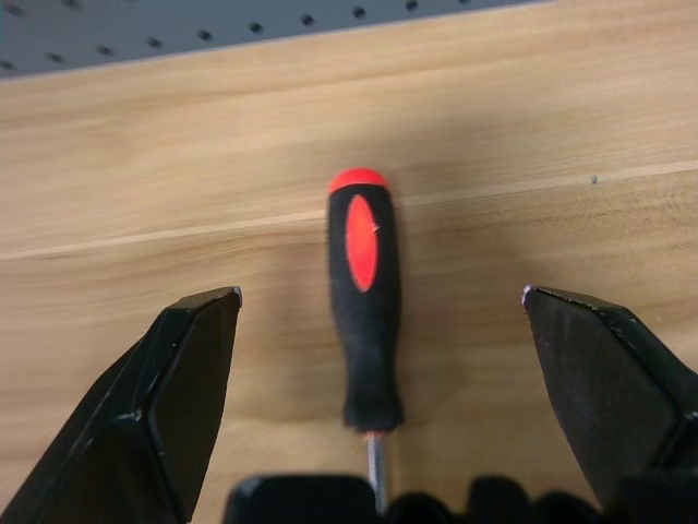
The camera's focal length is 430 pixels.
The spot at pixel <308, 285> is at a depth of 6.2 in.
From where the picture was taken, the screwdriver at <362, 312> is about 5.3 in away.
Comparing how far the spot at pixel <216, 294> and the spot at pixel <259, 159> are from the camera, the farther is the spot at pixel <259, 159>.
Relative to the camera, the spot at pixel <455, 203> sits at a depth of 6.4 in.
